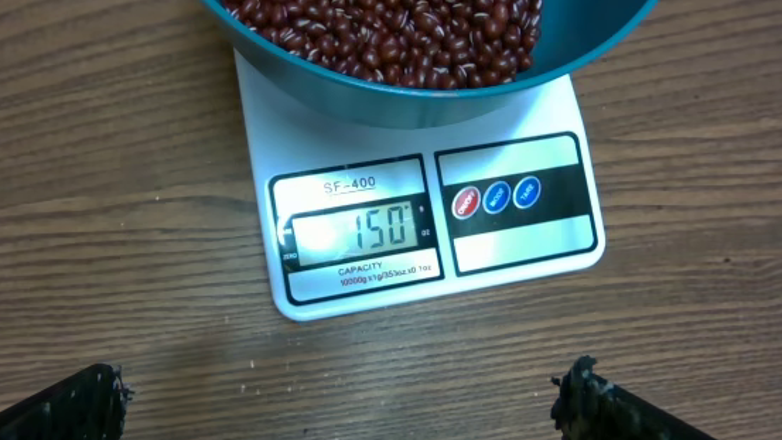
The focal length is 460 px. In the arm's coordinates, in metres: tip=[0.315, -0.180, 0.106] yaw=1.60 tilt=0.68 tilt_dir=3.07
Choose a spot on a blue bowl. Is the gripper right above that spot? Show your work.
Blue bowl: pixel (596, 3)
Going straight down, the gripper lands at: (325, 361)
Offset right in the picture ≈ 0.090 m
Offset up in the picture ≈ 0.125 m
Picture right, in the arm's axes = (cos(yaw), sin(yaw)) = (cos(1.60), sin(1.60)) = (-0.029, 1.000)
Picture up, in the arm's axes = (-sin(yaw), cos(yaw)) = (-1.000, -0.029)
Move = offset right × picture right + offset up × picture up = 0.090 × (-0.029, 1.000) + 0.125 × (-1.000, -0.029) = (-0.128, 0.086) m
Goal = tip + move = (0.315, -0.180) + (-0.128, 0.086) = (0.187, -0.094) m
Distance to move = √((-0.128)² + 0.086²) = 0.154 m
Lined up (within 0.02 m)? 0.154 ≥ 0.02, so no
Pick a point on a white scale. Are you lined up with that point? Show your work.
White scale: pixel (413, 215)
Going straight down, the gripper lands at: (325, 361)
Offset right in the picture ≈ 0.037 m
Offset up in the picture ≈ 0.063 m
Picture right, in the arm's axes = (cos(yaw), sin(yaw)) = (cos(1.60), sin(1.60)) = (-0.029, 1.000)
Picture up, in the arm's axes = (-sin(yaw), cos(yaw)) = (-1.000, -0.029)
Move = offset right × picture right + offset up × picture up = 0.037 × (-0.029, 1.000) + 0.063 × (-1.000, -0.029) = (-0.064, 0.035) m
Goal = tip + move = (0.315, -0.180) + (-0.064, 0.035) = (0.251, -0.145) m
Distance to move = √((-0.064)² + 0.035²) = 0.073 m
Lined up (within 0.02 m)? 0.073 ≥ 0.02, so no
